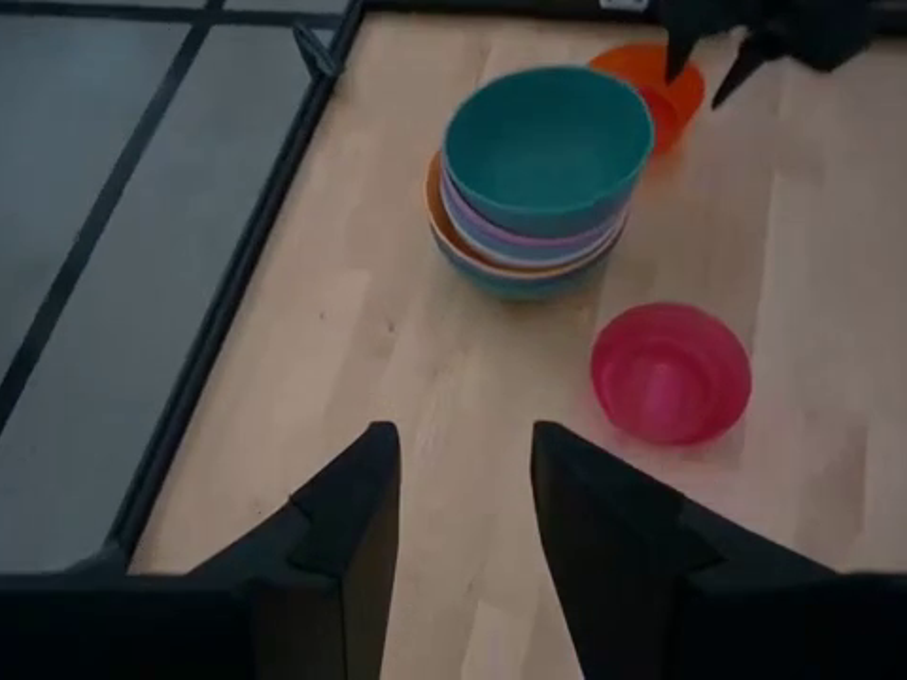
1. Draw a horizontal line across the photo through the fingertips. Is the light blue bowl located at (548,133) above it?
Yes.
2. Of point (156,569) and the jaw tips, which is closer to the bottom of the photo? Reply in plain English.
Point (156,569) is nearer the bottom of the photo than the jaw tips.
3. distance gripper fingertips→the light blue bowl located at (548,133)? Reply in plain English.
Measured at the fingertips, my distance to the light blue bowl located at (548,133) is 44.3 centimetres.
